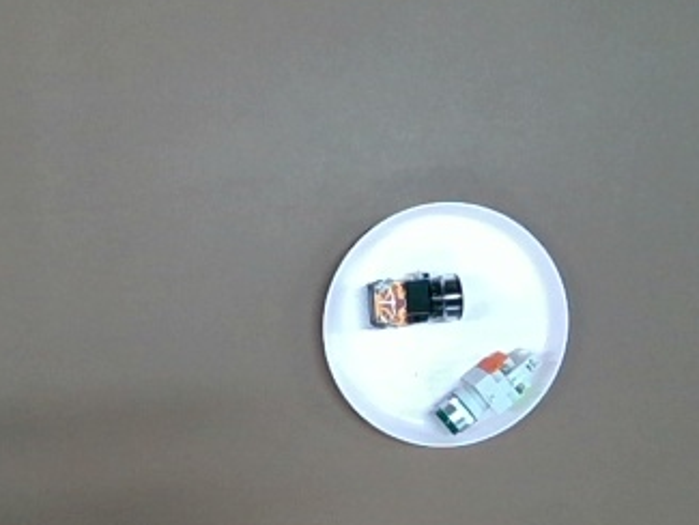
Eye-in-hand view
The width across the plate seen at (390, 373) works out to 18 centimetres.
